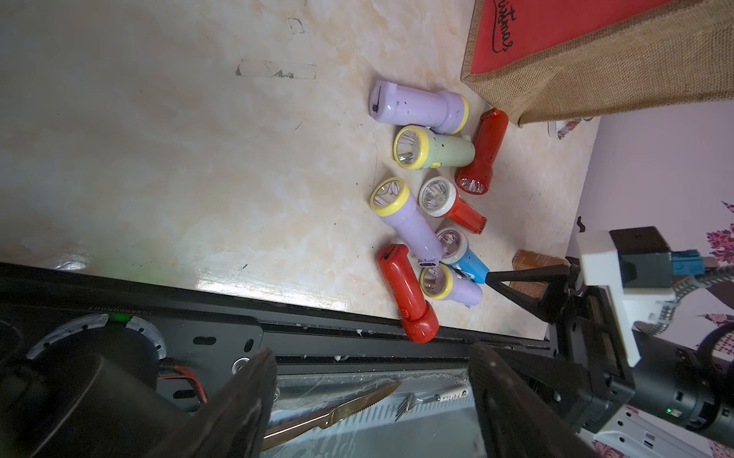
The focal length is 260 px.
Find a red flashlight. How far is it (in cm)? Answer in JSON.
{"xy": [472, 175], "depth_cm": 35.2}
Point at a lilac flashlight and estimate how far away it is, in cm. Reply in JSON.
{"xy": [401, 105], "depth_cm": 25.9}
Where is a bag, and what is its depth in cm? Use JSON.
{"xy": [528, 40], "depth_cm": 30.2}
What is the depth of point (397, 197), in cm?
26.1
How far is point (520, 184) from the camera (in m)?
0.498
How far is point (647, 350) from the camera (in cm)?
19.9
